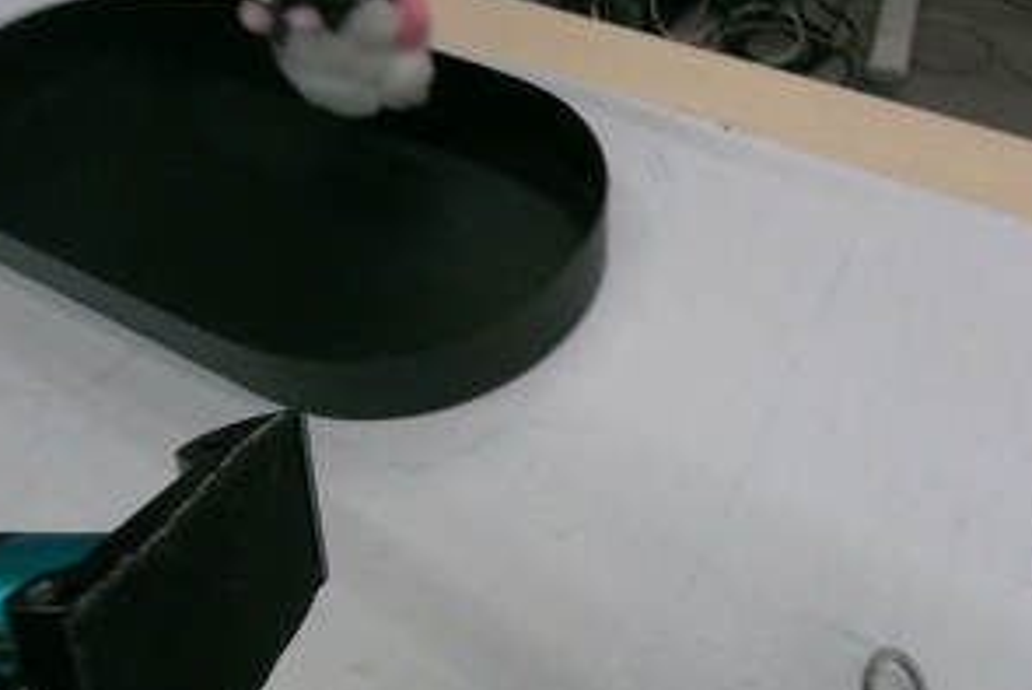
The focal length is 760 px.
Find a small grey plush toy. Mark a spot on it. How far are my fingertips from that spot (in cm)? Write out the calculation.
Where the fingertips would meet: at (657, 449), depth ~ 11.2 cm
Small grey plush toy: at (348, 29), depth ~ 25.4 cm
Ahead = object depth - fingertip depth = 25.4 - 11.2 = 14.2 cm
Right of the fingertips ~ -9.3 cm
Down from the fingertips ~ -13.3 cm
Distance = sqrt(ahead**2 + right**2 + down**2) = sqrt(14.2**2 + (-9.3)**2 + (-13.3)**2) = 21.6 cm
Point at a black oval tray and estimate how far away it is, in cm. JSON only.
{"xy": [358, 257], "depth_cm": 28.5}
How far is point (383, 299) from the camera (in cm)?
27.2
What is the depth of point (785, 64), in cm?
145.5
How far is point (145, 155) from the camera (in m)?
0.32
